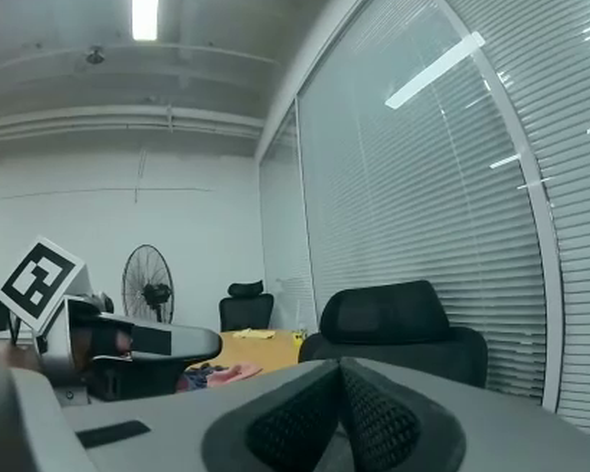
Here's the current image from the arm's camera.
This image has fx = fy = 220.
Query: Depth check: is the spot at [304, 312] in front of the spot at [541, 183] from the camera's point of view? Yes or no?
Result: No
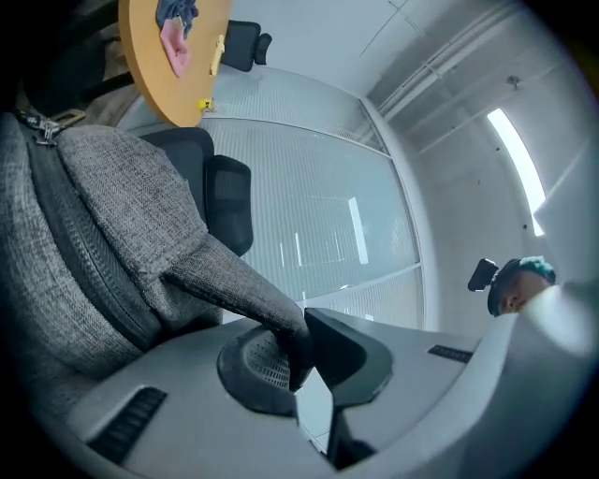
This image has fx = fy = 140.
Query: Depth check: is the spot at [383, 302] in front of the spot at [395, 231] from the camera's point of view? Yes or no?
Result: Yes
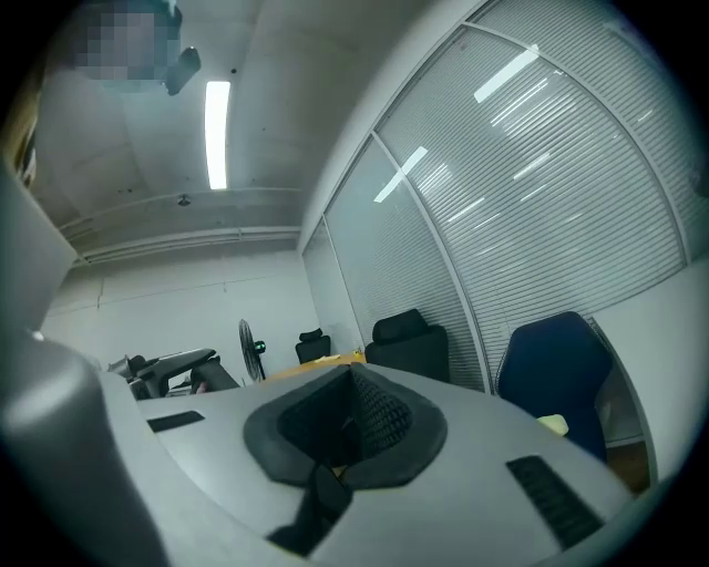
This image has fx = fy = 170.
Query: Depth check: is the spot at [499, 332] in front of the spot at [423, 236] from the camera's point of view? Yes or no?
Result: Yes
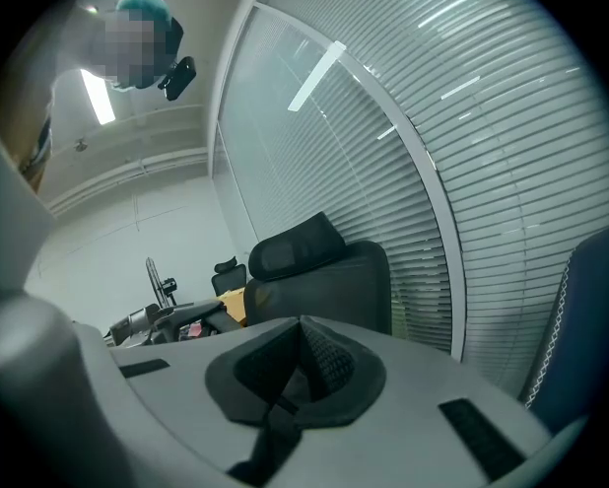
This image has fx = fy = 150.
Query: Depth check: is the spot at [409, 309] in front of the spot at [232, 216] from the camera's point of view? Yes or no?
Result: Yes
